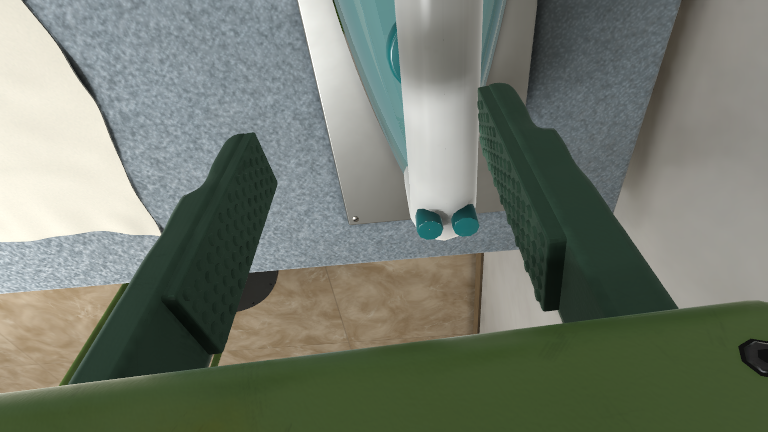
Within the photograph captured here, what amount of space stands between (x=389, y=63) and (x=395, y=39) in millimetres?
12

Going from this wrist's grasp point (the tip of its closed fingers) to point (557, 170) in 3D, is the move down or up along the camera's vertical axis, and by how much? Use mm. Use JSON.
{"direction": "down", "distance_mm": 20}

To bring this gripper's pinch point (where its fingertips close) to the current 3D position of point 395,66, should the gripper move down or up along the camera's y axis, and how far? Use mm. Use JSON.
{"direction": "up", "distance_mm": 43}

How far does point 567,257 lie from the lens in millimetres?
75

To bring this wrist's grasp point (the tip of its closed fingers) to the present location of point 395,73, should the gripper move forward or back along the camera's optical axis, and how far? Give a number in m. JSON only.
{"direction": "forward", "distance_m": 0.057}

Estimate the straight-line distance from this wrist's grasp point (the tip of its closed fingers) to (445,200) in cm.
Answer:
5.2

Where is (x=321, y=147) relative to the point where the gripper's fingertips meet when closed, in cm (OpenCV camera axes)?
(-4.5, -2.5, 18.6)

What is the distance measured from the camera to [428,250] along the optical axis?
405mm

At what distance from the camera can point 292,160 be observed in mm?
337

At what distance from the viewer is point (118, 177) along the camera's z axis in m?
0.34

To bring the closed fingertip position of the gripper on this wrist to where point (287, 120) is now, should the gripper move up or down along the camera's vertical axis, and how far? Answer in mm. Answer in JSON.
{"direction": "up", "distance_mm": 43}

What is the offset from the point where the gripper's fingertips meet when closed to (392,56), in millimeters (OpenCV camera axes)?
(9, -46, 52)

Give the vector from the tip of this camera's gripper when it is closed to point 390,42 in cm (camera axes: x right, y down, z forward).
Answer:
(0.8, -5.2, 4.8)

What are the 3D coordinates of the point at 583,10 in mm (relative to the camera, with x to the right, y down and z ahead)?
(129, -133, 264)

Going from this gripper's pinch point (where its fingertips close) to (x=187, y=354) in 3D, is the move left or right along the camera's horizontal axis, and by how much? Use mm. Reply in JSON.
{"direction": "left", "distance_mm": 38}

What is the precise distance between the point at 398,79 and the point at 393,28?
0.076 feet

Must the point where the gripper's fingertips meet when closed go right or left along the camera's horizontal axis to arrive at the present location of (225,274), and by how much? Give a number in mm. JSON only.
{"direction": "left", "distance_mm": 35}

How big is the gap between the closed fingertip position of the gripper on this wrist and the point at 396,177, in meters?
0.20

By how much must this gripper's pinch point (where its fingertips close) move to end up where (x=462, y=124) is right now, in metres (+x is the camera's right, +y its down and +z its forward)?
(0.034, -0.005, 0.011)
